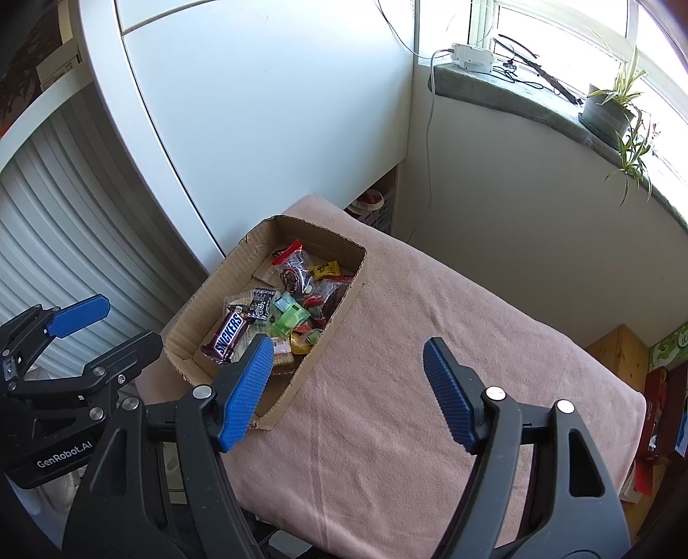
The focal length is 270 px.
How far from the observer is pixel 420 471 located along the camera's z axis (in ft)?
0.762

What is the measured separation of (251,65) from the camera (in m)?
0.255

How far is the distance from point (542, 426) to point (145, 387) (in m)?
0.465

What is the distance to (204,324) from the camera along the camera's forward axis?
1.078ft

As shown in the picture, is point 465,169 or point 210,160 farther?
point 465,169

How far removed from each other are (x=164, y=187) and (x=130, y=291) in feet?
0.931

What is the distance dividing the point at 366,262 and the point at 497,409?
0.271 meters

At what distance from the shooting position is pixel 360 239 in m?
0.422

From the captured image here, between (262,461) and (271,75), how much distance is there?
506mm

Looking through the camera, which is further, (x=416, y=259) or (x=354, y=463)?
(x=416, y=259)

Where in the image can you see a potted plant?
(610, 107)

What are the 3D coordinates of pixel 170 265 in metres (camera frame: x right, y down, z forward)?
(-0.357, -0.015, 0.457)

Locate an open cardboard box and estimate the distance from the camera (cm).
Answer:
[339,309], 29.2 cm

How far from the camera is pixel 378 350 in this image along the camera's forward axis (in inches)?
12.73

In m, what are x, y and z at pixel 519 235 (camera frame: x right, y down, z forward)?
(0.513, -0.110, 0.658)

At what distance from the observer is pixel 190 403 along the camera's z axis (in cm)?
7.3

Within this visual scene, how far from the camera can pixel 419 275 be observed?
37.8 cm

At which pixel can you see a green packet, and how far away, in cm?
(290, 319), 30.3 cm

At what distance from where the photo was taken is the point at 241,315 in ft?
0.988

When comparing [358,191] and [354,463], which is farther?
[358,191]
